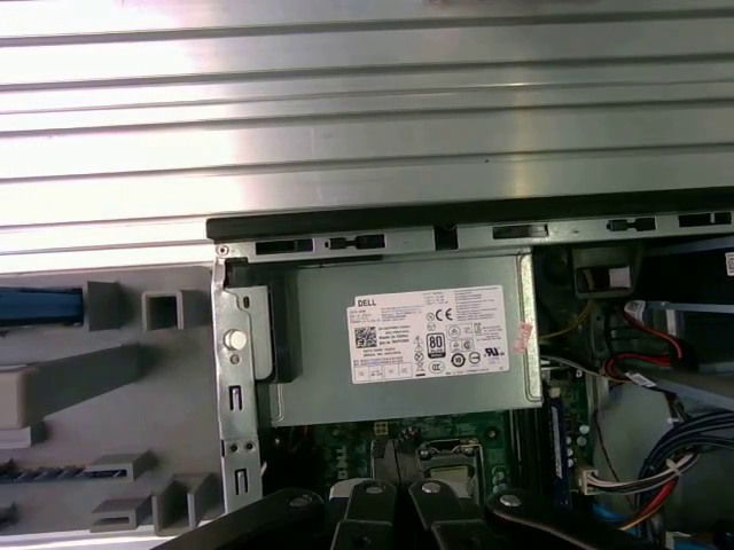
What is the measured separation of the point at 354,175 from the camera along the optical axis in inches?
15.02

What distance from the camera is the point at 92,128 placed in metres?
0.376

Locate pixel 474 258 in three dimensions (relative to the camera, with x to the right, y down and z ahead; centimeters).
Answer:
(5.2, -1.1, 22.2)

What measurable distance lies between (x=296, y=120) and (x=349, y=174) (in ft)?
0.209

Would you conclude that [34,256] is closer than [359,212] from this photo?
No

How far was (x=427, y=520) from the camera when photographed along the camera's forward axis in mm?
100

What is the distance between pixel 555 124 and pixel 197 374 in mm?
367

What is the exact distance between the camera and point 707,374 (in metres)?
0.280

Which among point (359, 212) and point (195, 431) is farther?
point (195, 431)

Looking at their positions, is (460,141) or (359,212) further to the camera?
(460,141)

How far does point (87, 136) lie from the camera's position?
1.235 ft

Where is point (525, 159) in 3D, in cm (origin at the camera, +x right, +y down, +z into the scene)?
(13.6, -10.3, 38.6)

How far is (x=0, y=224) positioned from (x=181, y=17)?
0.754 feet

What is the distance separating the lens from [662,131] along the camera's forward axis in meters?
0.388

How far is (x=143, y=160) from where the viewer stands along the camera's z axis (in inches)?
14.84

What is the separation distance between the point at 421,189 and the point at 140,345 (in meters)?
0.265

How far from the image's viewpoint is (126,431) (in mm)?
364

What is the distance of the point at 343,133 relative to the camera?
1.253 feet

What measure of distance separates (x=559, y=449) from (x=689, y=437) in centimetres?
8.5

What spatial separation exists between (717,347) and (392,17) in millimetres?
348

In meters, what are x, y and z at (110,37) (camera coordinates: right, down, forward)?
(-0.217, -0.205, 0.379)
